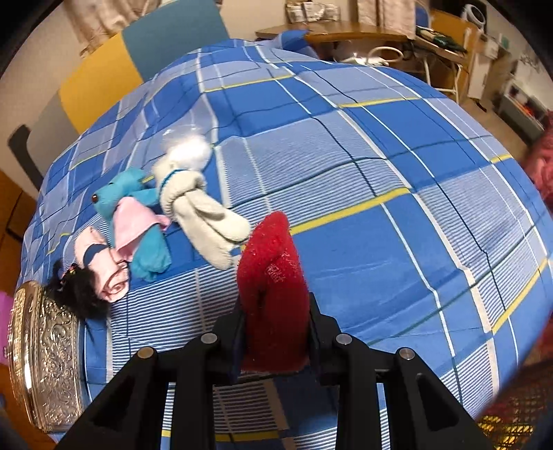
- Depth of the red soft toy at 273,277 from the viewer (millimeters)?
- approximately 104 millimeters
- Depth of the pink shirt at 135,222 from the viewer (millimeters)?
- approximately 186 millimeters
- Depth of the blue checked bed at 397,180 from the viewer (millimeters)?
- approximately 175 millimeters
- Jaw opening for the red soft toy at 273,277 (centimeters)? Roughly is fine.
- approximately 3 centimeters
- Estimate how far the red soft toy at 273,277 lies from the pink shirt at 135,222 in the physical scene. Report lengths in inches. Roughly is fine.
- approximately 7 inches
